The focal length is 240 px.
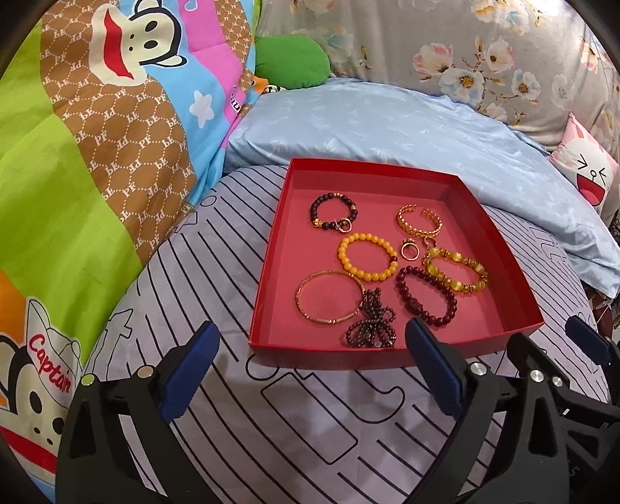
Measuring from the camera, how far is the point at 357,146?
34.9 centimetres

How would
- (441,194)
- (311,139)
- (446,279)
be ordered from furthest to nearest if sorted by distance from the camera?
(311,139) > (441,194) > (446,279)

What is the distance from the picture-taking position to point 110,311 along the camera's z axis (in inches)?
7.08

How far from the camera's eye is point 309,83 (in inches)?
29.63

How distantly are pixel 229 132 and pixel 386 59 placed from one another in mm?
850

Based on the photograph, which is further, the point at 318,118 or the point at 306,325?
the point at 318,118

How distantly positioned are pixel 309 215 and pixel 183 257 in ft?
0.504

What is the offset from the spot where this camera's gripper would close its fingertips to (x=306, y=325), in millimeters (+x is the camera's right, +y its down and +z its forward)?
(-2, 25, 58)

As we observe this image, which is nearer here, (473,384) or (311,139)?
(473,384)

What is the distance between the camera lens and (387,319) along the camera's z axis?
0.186 m

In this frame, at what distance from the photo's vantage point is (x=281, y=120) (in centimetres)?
43.3

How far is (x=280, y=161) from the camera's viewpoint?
0.376 meters

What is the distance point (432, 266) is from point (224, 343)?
21.1 cm

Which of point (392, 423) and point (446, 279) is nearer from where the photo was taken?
point (392, 423)

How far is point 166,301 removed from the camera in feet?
0.642

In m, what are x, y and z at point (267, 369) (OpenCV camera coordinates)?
(-0.032, 0.088, 0.162)

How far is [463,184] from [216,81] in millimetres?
432

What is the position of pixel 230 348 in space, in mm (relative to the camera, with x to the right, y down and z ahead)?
(-63, 76, 171)

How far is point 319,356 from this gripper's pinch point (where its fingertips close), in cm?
2.9

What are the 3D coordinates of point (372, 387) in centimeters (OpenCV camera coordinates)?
(4.7, 10.1, 15.3)

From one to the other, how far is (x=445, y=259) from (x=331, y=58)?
1.027 metres

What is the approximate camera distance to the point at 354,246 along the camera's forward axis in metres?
0.250

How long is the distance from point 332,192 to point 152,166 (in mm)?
232

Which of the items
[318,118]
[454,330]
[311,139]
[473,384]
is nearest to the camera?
[473,384]

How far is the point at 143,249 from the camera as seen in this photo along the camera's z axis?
0.228 m

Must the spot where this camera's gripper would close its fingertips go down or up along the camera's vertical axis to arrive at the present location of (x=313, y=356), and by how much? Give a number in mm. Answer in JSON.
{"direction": "down", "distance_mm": 29}

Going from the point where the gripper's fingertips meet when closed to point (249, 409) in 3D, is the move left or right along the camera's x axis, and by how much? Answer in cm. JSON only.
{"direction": "left", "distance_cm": 4.3}
